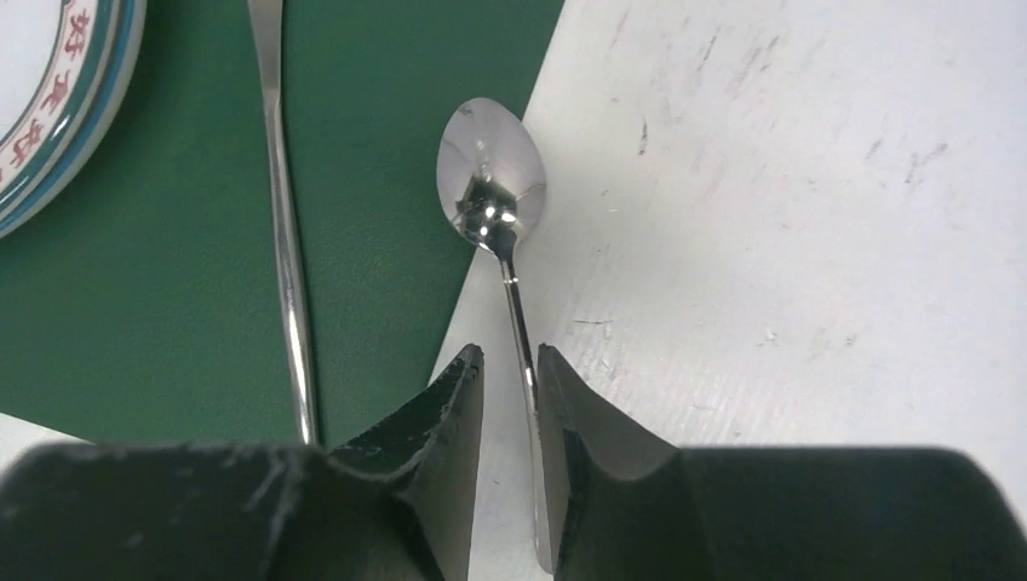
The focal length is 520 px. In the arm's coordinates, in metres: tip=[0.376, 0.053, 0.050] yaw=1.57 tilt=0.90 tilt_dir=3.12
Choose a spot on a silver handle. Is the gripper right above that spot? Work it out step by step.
Silver handle: pixel (297, 350)
Going straight down, the gripper lands at: (507, 347)
Error right in the image ≈ -0.073 m
Error up in the image ≈ -0.001 m
Image right, in the arm's axes = (cos(yaw), sin(yaw)) = (cos(1.57), sin(1.57)) = (0.001, 1.000)
Image up, in the arm's axes = (-sin(yaw), cos(yaw)) = (-1.000, 0.001)
Move = error right · image right + error up · image up = -0.073 · (0.001, 1.000) + (-0.001) · (-1.000, 0.001) = (0.001, -0.073) m
Goal = tip + move = (0.376, 0.053) + (0.001, -0.073) = (0.377, -0.020) m
Distance to move = √(0.001² + (-0.073)²) = 0.073 m
Lined up (within 0.02 m)? 0.073 ≥ 0.02, so no
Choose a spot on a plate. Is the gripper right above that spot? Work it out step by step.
Plate: pixel (69, 39)
Going straight down, the gripper lands at: (507, 347)
Error right in the image ≈ -0.133 m
Error up in the image ≈ 0.095 m
Image right, in the arm's axes = (cos(yaw), sin(yaw)) = (cos(1.57), sin(1.57)) = (0.001, 1.000)
Image up, in the arm's axes = (-sin(yaw), cos(yaw)) = (-1.000, 0.001)
Move = error right · image right + error up · image up = -0.133 · (0.001, 1.000) + 0.095 · (-1.000, 0.001) = (-0.095, -0.133) m
Goal = tip + move = (0.376, 0.053) + (-0.095, -0.133) = (0.281, -0.080) m
Distance to move = √((-0.095)² + (-0.133)²) = 0.163 m
Lined up (within 0.02 m)? 0.163 ≥ 0.02, so no
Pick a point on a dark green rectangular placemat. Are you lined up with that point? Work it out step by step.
Dark green rectangular placemat: pixel (144, 354)
Going straight down, the gripper lands at: (507, 347)
Error right in the image ≈ -0.127 m
Error up in the image ≈ -0.003 m
Image right, in the arm's axes = (cos(yaw), sin(yaw)) = (cos(1.57), sin(1.57)) = (0.001, 1.000)
Image up, in the arm's axes = (-sin(yaw), cos(yaw)) = (-1.000, 0.001)
Move = error right · image right + error up · image up = -0.127 · (0.001, 1.000) + (-0.003) · (-1.000, 0.001) = (0.003, -0.127) m
Goal = tip + move = (0.376, 0.053) + (0.003, -0.127) = (0.379, -0.074) m
Distance to move = √(0.003² + (-0.127)²) = 0.127 m
Lined up (within 0.02 m)? 0.127 ≥ 0.02, so no
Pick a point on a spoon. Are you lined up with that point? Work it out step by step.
Spoon: pixel (489, 172)
Going straight down, the gripper lands at: (507, 347)
Error right in the image ≈ -0.006 m
Error up in the image ≈ 0.059 m
Image right, in the arm's axes = (cos(yaw), sin(yaw)) = (cos(1.57), sin(1.57)) = (0.001, 1.000)
Image up, in the arm's axes = (-sin(yaw), cos(yaw)) = (-1.000, 0.001)
Move = error right · image right + error up · image up = -0.006 · (0.001, 1.000) + 0.059 · (-1.000, 0.001) = (-0.059, -0.006) m
Goal = tip + move = (0.376, 0.053) + (-0.059, -0.006) = (0.317, 0.047) m
Distance to move = √((-0.059)² + (-0.006)²) = 0.059 m
Lined up (within 0.02 m)? 0.059 ≥ 0.02, so no
